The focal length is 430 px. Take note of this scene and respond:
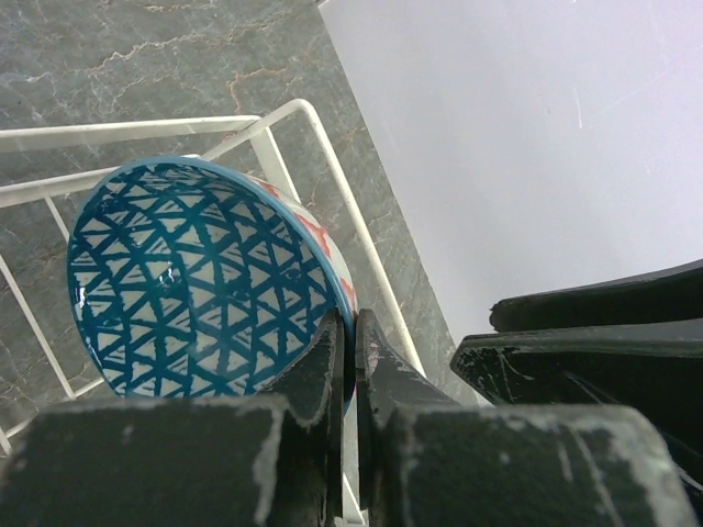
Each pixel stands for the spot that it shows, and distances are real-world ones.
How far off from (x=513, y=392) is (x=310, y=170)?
328mm

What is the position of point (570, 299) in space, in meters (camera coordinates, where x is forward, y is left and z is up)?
(0.162, -0.081, -0.014)

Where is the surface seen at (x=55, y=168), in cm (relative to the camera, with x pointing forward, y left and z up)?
(23.2, 16.6, 5.2)

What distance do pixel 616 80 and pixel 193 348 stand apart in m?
0.478

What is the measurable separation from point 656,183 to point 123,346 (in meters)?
0.514

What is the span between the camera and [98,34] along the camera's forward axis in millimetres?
272

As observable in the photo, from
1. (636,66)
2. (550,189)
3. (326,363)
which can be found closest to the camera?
(326,363)

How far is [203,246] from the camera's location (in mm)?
179

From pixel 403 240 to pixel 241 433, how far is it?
0.514 meters

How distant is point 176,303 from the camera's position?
186 millimetres

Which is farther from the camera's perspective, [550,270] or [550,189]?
[550,270]

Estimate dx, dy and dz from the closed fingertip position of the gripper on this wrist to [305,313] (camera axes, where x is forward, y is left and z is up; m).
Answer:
(0.026, 0.019, -0.002)

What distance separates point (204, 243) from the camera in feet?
0.584

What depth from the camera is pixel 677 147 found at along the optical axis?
0.434m

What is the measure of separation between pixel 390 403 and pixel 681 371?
3.28 inches

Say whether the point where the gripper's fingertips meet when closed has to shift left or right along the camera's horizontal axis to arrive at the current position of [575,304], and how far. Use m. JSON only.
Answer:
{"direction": "right", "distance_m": 0.085}

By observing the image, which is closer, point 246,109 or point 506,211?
point 246,109

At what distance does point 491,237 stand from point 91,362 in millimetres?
459

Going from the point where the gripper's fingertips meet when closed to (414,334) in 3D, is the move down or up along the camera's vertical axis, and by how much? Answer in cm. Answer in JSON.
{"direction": "down", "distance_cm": 6.5}

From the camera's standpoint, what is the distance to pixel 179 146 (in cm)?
30.3

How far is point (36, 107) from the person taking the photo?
232 mm

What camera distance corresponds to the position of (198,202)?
0.538 ft

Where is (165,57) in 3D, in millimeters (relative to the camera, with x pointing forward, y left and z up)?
(311, 141, 150)

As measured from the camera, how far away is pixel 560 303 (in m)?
0.165

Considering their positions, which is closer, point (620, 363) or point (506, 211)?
point (620, 363)

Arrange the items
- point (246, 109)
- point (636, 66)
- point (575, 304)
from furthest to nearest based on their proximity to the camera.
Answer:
point (636, 66)
point (246, 109)
point (575, 304)

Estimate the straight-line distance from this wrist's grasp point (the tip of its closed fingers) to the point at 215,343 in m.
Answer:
0.073
